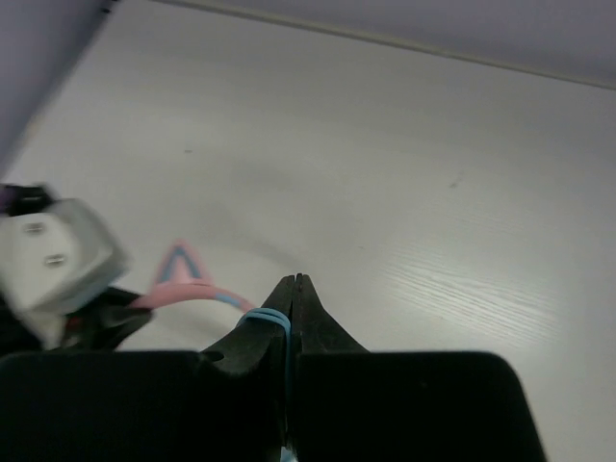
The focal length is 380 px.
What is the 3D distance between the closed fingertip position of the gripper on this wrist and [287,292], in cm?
2.8

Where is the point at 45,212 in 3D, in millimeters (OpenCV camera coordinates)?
(-124, -10, 177)

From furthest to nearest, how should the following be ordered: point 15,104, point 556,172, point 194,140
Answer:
point 15,104 > point 194,140 > point 556,172

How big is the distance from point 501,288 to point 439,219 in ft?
0.34

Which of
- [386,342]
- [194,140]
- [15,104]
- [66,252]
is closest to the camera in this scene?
[66,252]

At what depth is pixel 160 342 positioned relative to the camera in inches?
18.24

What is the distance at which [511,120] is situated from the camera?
0.49 metres

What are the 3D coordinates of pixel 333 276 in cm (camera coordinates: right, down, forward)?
(2.8, 5.2, 45.8)

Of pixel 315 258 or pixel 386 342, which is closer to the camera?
pixel 386 342

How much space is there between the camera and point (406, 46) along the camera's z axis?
1.820 feet

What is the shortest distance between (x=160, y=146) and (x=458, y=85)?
1.420 ft

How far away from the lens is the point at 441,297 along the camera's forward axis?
43.3cm

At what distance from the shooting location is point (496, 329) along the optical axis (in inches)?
16.27

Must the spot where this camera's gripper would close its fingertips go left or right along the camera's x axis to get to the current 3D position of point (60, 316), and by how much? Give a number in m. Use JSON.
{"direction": "left", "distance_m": 0.122}

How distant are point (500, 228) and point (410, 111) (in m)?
0.20

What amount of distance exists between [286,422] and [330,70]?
1.866 ft

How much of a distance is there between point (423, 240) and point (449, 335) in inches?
4.46

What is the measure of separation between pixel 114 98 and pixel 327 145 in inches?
14.09

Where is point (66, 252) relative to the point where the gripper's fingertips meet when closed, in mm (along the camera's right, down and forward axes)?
(-104, -11, 20)

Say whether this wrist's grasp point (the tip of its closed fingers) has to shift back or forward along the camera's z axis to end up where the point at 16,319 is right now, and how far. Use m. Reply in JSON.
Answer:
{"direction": "forward", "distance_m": 0.055}

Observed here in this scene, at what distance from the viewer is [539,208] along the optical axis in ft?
1.47

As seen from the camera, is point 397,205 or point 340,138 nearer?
point 397,205

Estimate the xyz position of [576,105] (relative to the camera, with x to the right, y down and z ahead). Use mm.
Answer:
(344, -166, 486)

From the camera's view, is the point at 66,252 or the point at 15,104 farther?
the point at 15,104

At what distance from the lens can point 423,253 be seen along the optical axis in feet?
1.48

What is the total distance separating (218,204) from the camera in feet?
1.68

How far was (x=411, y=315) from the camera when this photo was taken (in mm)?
431
